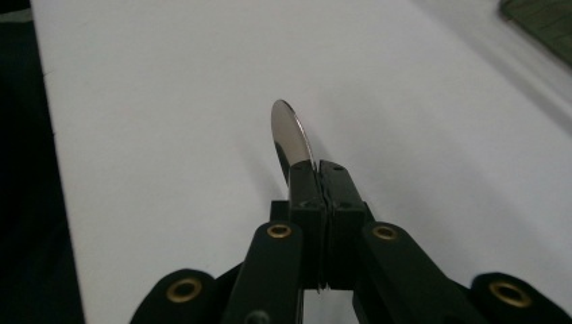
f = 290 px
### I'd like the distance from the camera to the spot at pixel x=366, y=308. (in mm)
67 millimeters

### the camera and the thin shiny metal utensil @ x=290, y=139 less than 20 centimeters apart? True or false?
true

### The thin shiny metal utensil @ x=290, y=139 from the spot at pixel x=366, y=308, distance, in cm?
7 centimeters

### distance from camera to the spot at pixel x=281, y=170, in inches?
6 inches

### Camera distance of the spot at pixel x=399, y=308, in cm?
5 centimeters

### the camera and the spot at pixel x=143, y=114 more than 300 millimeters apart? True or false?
false

